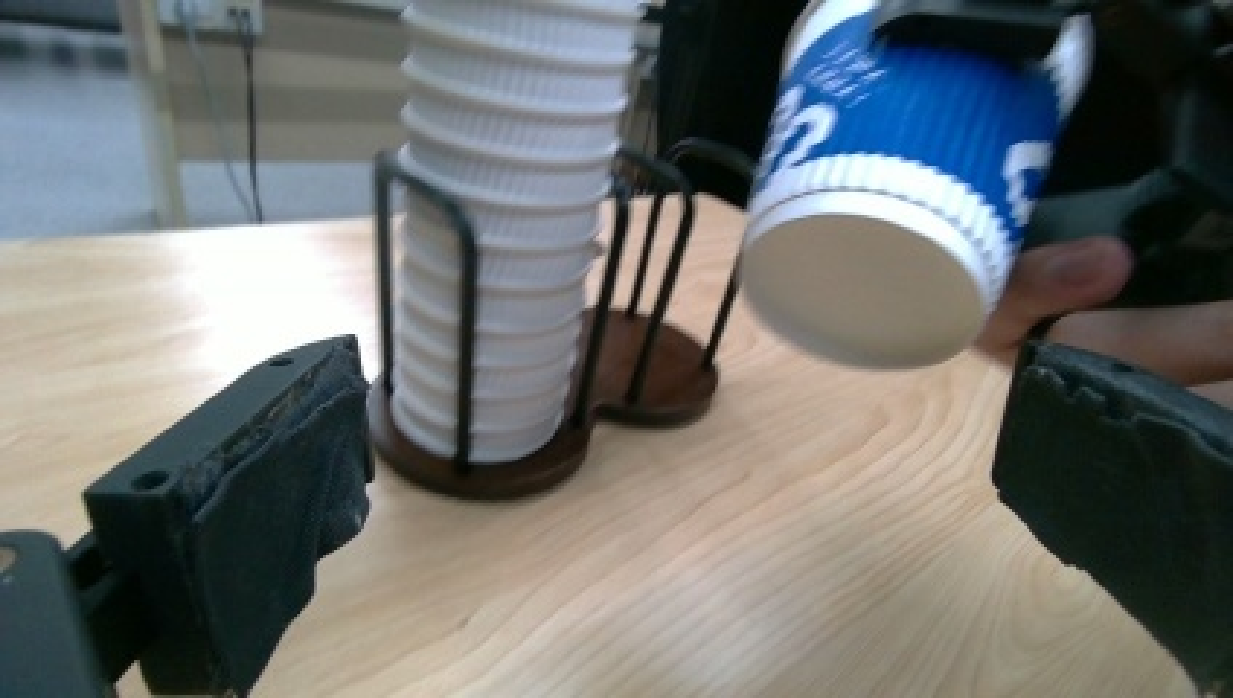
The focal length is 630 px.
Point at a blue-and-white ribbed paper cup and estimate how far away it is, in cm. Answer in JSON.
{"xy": [914, 126], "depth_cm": 13.4}
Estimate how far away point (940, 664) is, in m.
0.24
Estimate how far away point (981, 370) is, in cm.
48.5
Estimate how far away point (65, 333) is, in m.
0.30
